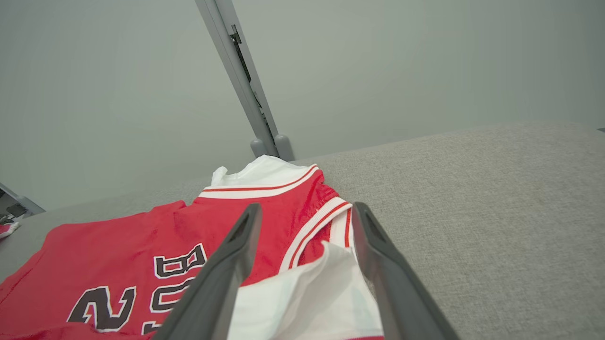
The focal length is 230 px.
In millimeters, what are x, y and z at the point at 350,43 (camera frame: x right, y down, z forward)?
(101, -268, 515)

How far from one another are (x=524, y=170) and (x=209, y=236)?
33.2cm

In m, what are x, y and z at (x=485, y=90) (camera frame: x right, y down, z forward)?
(0.437, -0.191, 0.560)

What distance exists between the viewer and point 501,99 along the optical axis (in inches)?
22.40

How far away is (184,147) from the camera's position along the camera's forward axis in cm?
67.7

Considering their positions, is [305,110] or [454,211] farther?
[305,110]

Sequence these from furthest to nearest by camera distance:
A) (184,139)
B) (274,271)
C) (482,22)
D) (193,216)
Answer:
(184,139) → (482,22) → (193,216) → (274,271)

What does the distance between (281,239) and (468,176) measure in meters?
0.203

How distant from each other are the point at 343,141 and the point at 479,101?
0.344 m

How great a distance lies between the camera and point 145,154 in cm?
69.1

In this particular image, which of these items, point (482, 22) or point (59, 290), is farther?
point (482, 22)

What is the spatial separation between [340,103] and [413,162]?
36.4 cm

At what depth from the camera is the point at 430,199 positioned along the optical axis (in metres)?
0.224

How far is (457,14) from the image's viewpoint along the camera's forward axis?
474 mm

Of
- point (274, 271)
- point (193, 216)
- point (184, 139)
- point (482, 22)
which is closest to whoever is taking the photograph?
point (274, 271)

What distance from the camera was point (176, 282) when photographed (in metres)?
0.202

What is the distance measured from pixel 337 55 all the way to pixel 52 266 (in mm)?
597

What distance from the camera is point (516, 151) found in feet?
0.845

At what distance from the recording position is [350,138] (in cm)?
66.1

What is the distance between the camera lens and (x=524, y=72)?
0.530 metres

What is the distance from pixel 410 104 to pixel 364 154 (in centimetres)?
36.4

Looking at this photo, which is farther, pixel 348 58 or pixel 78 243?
pixel 348 58

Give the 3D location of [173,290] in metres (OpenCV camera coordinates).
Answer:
(-0.115, 0.106, 0.195)
